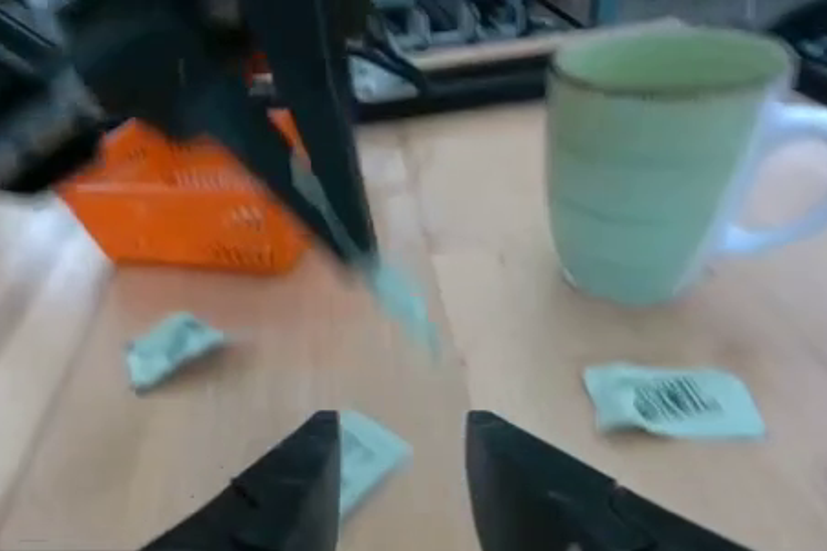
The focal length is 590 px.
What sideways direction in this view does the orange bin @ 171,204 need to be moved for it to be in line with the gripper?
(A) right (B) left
A
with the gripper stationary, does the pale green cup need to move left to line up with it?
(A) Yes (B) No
A
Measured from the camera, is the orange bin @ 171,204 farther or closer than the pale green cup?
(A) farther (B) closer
A
